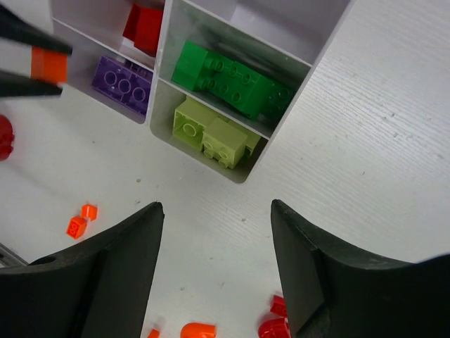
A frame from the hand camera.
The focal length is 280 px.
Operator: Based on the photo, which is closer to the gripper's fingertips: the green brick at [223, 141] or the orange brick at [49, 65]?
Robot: The green brick
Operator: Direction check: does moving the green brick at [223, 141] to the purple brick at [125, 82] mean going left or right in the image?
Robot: Left
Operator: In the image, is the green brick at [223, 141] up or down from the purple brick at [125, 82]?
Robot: Down
